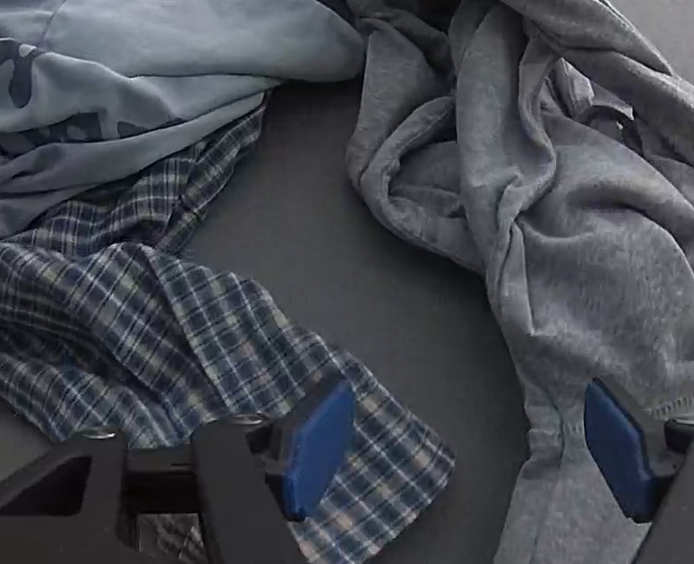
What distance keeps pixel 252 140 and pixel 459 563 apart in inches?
8.20

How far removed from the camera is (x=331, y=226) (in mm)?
306

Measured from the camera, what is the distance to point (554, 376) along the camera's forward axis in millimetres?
222

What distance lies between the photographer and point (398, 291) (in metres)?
0.287

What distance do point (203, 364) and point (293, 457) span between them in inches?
5.79

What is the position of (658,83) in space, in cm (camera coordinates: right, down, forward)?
(13.1, -8.4, 25.2)

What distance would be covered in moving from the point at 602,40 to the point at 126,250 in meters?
0.216

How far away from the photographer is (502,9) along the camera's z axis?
29.1 cm

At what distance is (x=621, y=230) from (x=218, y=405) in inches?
6.36

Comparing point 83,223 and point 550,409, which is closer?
point 550,409

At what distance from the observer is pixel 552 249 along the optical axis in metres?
0.232

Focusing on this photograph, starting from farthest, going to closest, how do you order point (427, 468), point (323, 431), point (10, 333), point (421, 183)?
point (421, 183), point (10, 333), point (427, 468), point (323, 431)

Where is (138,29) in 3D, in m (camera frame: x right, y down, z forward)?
(-0.094, -0.106, 0.267)

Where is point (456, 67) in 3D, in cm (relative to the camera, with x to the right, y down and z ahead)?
(5.0, -10.2, 30.3)

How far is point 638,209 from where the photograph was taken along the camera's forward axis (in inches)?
9.24

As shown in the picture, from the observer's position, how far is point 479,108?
0.272m

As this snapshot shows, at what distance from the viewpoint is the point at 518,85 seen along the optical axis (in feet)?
0.904

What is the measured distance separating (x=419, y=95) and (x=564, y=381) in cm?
15.7

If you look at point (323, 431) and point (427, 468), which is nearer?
point (323, 431)

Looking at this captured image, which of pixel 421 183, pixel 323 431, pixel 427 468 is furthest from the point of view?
pixel 421 183

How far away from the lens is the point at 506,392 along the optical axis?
26.0 cm

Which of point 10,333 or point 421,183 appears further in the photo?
point 421,183

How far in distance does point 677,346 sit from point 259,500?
179 millimetres
